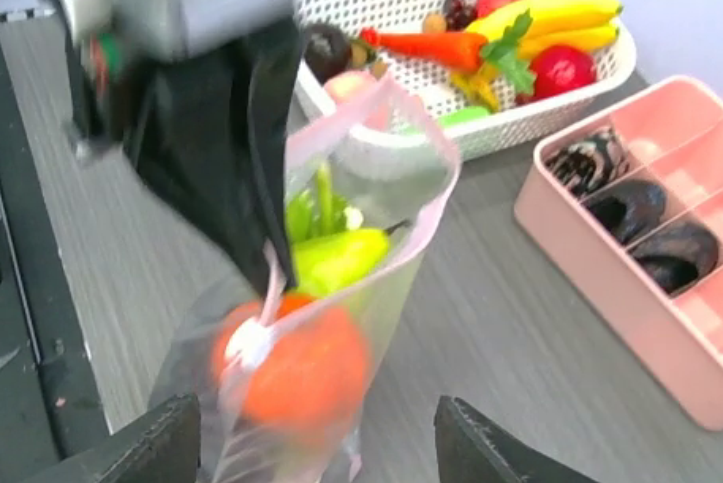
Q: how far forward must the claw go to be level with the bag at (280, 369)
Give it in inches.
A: 3.4 inches
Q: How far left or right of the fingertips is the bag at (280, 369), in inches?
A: left: 0.7 inches
